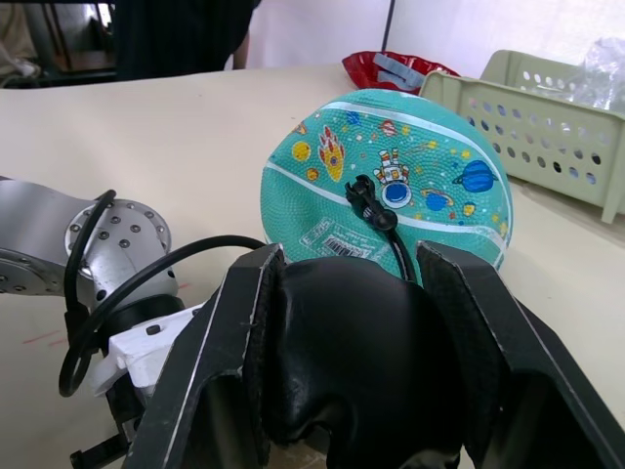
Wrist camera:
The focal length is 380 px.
Prompt: What's the camera's distance to pixel 394,246? (in centimetres)
Response: ~23.4 centimetres

Prompt: Give me the range from the camera to pixel 290,403. (in centimetres)
Response: ~6.4 centimetres

Prompt: Please report the distance between the lens and pixel 157,287. (in centimetres)
Response: ~22.2 centimetres

